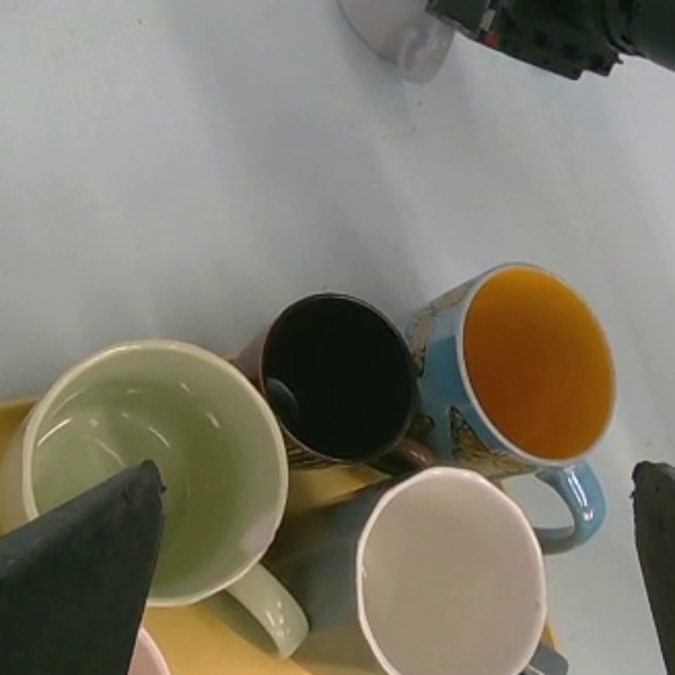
tool tip to the blue mug @ (509, 350) along axis (cm)	16.7
the blue mug @ (509, 350) left/right of gripper	right
